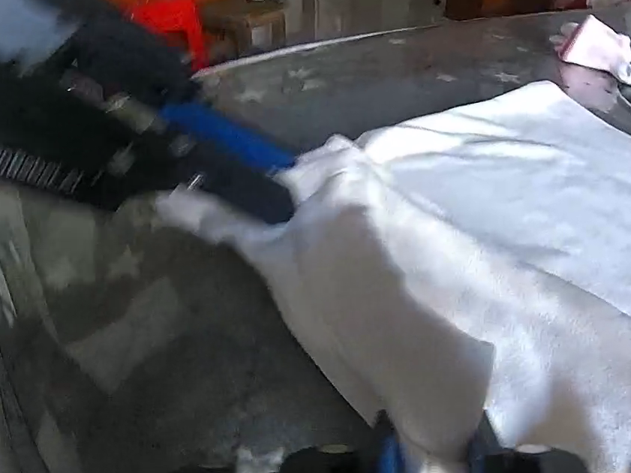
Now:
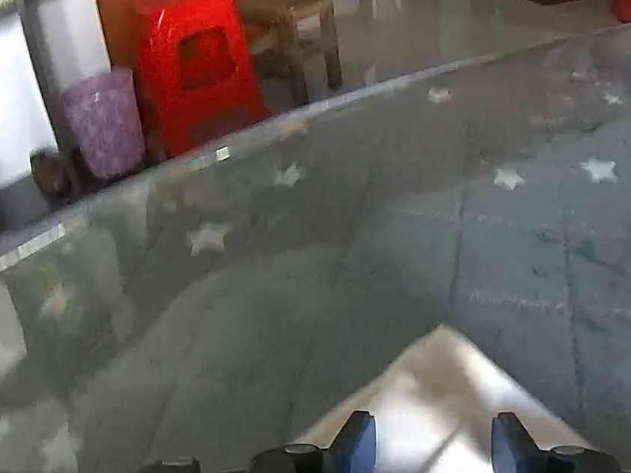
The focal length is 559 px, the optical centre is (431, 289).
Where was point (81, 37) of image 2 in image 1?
hidden
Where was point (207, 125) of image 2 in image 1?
hidden
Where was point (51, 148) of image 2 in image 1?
hidden
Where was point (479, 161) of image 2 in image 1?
[426, 72]
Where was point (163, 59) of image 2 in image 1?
hidden
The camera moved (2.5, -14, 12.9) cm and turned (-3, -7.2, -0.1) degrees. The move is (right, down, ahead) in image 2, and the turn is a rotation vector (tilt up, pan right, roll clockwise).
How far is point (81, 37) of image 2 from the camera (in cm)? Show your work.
Same point in image 1: hidden, so can't triangulate
Depth by eye ≈ 136.9 cm
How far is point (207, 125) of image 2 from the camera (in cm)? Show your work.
Same point in image 1: hidden, so can't triangulate
Depth by eye ≈ 160.1 cm
